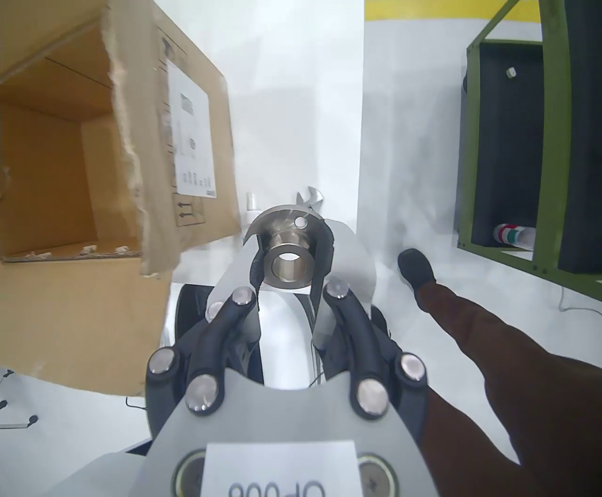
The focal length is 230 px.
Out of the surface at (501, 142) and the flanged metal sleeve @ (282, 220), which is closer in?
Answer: The flanged metal sleeve @ (282, 220).
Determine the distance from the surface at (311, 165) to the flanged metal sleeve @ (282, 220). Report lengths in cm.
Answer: 22.4cm.
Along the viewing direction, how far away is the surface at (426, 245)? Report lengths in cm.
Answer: 86.0cm.
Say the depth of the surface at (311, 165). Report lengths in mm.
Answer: 328mm.
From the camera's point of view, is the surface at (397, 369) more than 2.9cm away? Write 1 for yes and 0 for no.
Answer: 1
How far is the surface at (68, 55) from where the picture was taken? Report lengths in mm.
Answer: 222mm.
